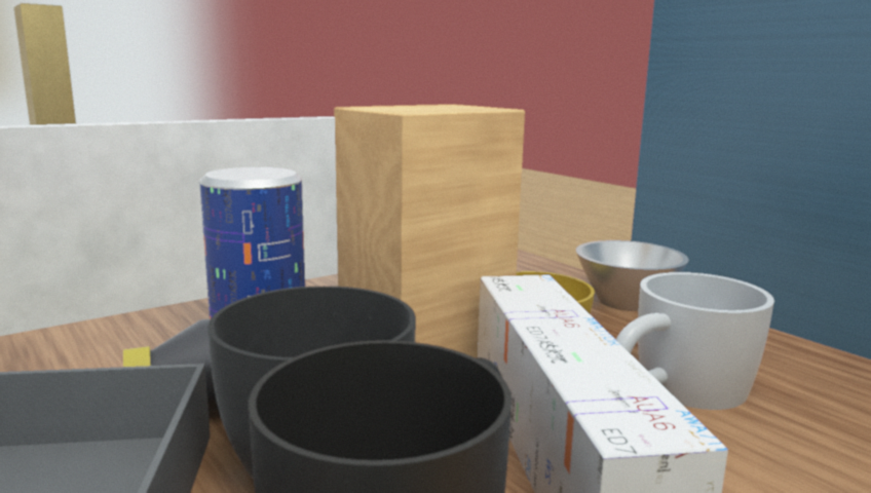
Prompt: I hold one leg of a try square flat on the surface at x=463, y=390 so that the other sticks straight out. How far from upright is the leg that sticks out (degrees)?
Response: 89

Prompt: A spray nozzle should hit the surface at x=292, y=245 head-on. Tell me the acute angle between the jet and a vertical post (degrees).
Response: 90

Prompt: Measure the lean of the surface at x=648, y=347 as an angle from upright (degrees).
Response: 6

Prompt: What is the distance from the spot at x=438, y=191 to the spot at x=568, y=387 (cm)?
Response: 15.8

